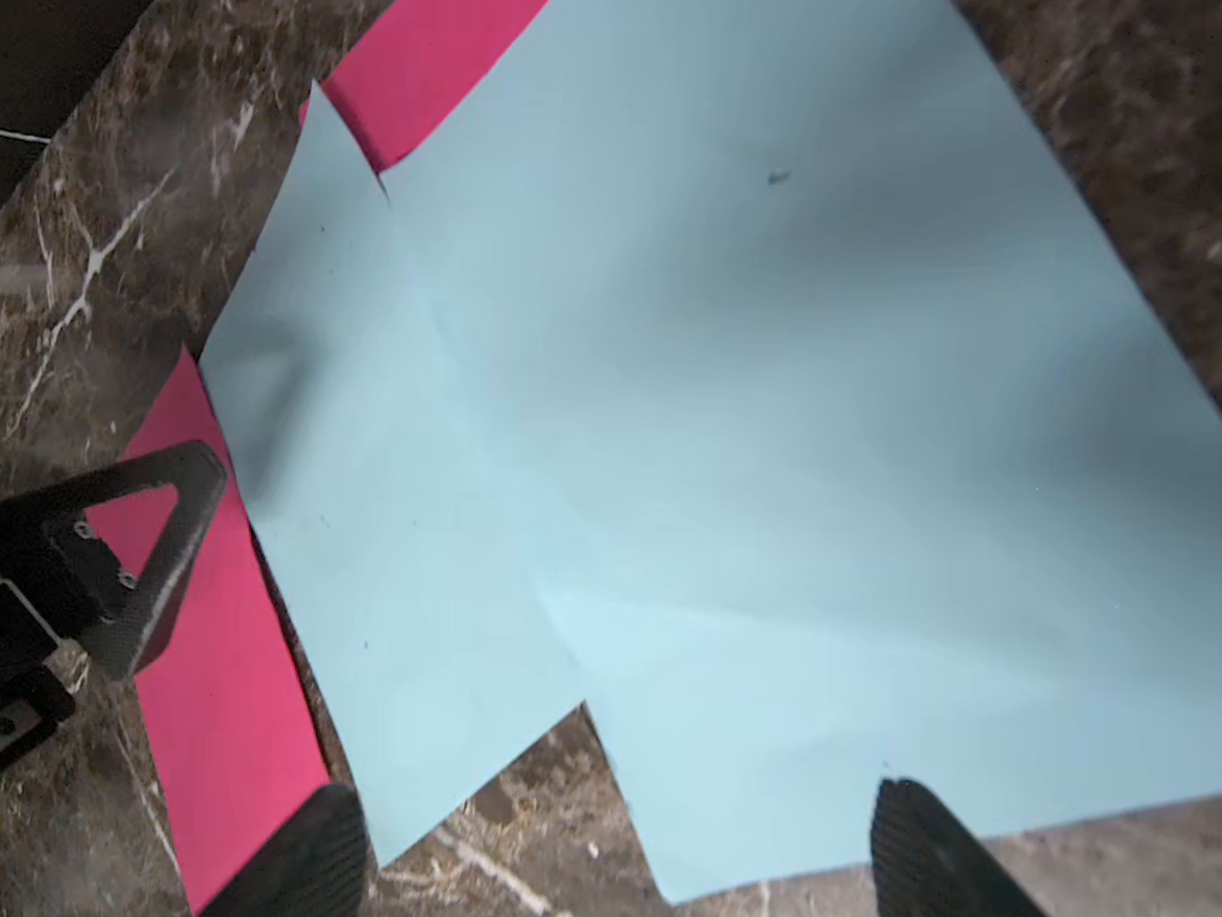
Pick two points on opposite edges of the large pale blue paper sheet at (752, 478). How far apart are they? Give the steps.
Actual size ~ 14.9 cm
Edge pixels: (549, 610), (1109, 247)
Size in pixels = sqrt((1109 - 549)**2 + (610 - 247)**2) = 667 px
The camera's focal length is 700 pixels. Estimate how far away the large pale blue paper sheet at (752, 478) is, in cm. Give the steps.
Depth = focal length * actual size / size in pixels = 700 * 14.9 / 667 = 15.6 cm
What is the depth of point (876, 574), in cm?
14.6
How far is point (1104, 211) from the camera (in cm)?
12.3
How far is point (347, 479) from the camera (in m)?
0.251
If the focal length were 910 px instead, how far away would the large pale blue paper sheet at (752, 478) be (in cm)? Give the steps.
Depth = focal length * actual size / size in pixels = 910 * 14.9 / 667 = 20.3 cm
